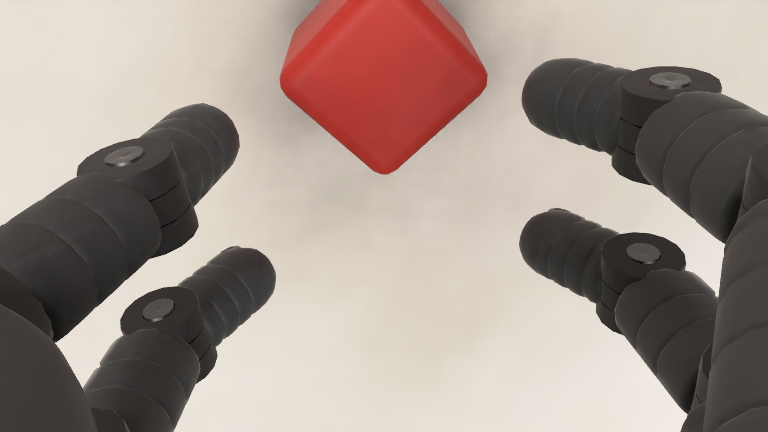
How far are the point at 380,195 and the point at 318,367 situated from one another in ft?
0.297

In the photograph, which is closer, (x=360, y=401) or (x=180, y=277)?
(x=180, y=277)

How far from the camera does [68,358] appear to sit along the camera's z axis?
0.827 ft

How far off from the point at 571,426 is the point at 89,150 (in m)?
0.242

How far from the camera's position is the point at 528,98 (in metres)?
0.120

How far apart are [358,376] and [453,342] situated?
45mm

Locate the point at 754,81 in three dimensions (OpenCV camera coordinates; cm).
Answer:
(12.2, -4.4, 19.7)

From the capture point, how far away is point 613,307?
0.124m

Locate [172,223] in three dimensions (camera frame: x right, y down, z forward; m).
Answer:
(-0.037, 0.001, 0.104)

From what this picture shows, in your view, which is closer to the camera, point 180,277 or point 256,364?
point 180,277

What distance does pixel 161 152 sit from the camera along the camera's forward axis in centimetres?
10.2

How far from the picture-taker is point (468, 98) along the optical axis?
149mm

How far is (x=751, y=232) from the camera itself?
2.74 inches

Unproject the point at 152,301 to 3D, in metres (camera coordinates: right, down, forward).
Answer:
(-0.049, 0.018, 0.128)

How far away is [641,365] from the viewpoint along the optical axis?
0.880 feet

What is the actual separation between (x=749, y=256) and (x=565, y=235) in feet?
0.218

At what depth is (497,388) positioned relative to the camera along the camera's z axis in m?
0.273

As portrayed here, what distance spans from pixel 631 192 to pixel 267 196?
132mm

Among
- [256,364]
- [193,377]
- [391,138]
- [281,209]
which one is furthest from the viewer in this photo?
[256,364]

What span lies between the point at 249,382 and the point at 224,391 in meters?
0.013

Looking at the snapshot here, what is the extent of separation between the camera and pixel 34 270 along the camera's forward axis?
0.081 m

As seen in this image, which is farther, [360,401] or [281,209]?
[360,401]

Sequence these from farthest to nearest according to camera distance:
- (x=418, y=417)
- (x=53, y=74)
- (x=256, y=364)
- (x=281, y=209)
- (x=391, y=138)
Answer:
(x=418, y=417) → (x=256, y=364) → (x=281, y=209) → (x=53, y=74) → (x=391, y=138)
